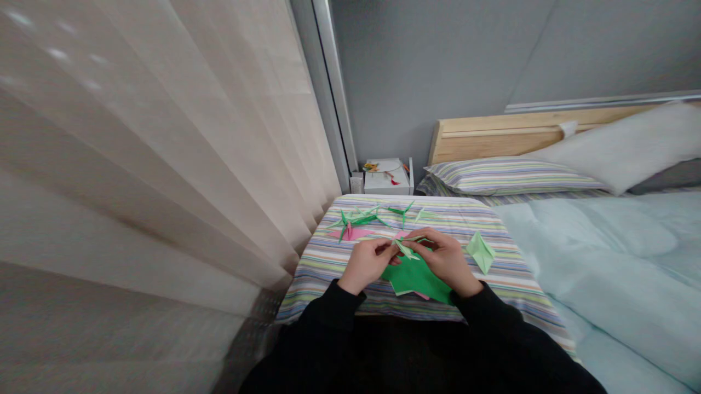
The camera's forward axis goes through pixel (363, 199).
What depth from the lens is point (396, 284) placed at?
1.120ft

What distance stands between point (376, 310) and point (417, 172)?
4.099 feet

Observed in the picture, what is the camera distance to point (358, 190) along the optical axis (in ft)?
3.42

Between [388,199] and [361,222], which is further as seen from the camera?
[388,199]

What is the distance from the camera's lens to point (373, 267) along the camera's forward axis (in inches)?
10.97

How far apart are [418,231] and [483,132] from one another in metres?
1.16

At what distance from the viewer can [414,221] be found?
1.625 feet

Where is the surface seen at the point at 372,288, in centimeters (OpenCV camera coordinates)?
(1.8, 25.0, 36.6)

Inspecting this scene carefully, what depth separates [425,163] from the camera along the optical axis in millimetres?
1343

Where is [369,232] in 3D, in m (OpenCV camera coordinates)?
(0.016, 0.118, 0.469)

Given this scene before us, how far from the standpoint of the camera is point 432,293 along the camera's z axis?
32.7 centimetres

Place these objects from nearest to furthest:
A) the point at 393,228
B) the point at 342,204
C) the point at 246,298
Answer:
the point at 246,298 → the point at 393,228 → the point at 342,204

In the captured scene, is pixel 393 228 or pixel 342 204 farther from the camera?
pixel 342 204

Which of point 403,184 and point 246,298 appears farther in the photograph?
point 403,184

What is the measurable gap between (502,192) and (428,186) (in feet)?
1.63

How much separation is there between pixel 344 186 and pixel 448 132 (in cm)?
77.6

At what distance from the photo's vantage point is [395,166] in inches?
43.38

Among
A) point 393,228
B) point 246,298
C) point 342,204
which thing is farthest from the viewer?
point 342,204

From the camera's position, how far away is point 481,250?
388 mm

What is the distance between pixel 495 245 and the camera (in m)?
0.41

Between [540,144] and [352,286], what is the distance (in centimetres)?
150.3

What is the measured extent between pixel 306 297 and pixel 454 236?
1.318 feet

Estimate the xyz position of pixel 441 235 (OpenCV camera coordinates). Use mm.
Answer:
(126, 78, 283)
